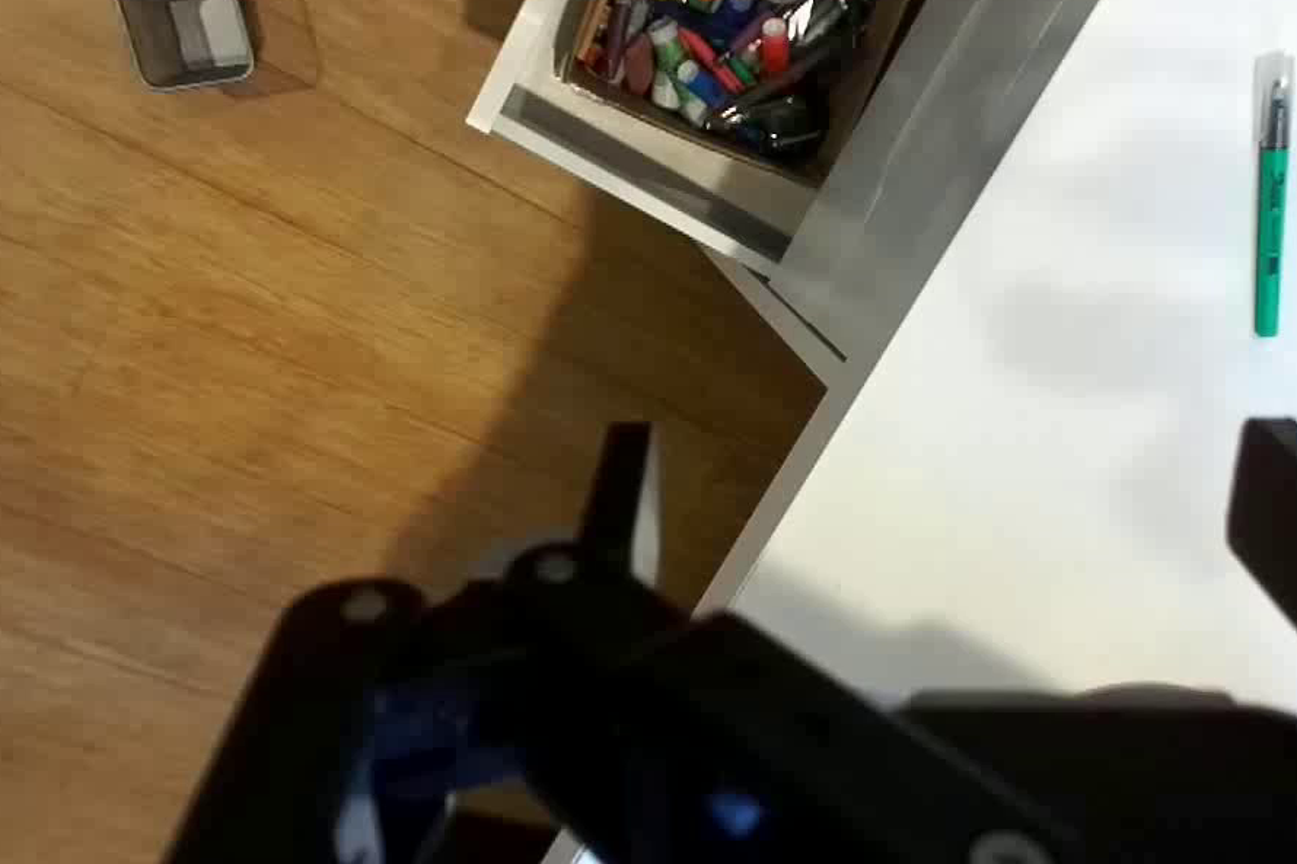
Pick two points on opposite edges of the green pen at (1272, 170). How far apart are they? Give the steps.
True size: about 12.8 cm
Edges: (1262, 336), (1280, 62)
Size in pixels = sqrt((1280 - 1262)^2 + (336 - 62)^2) = 275 px
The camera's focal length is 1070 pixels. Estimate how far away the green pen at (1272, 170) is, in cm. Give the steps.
Distance = focal length * true size / size in pixels = 1070 * 12.8 / 275 = 49.8 cm
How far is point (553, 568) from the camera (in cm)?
11.5
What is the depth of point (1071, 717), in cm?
9.5
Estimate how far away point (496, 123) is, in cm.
68.2
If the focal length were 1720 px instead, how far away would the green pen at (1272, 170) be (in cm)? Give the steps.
Distance = focal length * true size / size in pixels = 1720 * 12.8 / 275 = 80.1 cm
